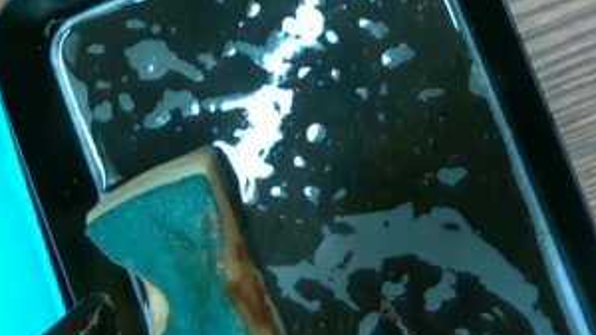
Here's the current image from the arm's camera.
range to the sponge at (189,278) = 25.3 cm
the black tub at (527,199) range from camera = 26.4 cm
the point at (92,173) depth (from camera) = 27.9 cm
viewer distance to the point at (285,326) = 28.0 cm
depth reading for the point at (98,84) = 27.5 cm
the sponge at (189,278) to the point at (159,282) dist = 1.3 cm
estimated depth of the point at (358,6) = 26.1 cm
